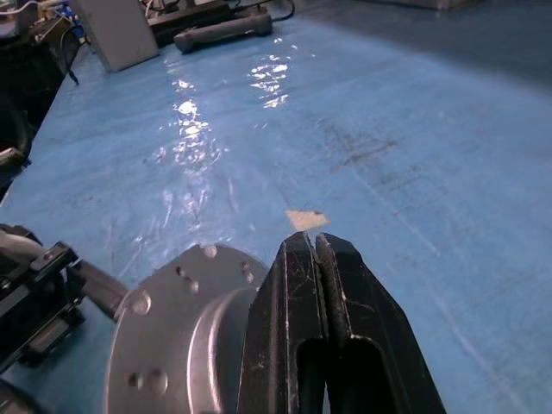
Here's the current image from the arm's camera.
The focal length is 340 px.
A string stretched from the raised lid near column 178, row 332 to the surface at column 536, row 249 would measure 19.5cm.
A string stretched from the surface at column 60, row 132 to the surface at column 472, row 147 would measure 52.6cm.
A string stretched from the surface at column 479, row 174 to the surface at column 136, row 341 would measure 24.7cm.
